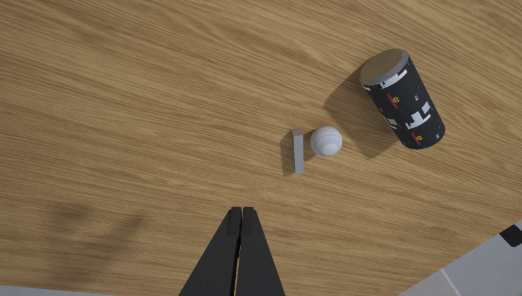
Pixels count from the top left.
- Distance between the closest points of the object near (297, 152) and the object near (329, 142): 10 mm
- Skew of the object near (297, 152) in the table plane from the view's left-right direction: 83 deg
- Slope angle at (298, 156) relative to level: 0 deg
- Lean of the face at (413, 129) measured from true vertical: 68 deg
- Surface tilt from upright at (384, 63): 0 deg
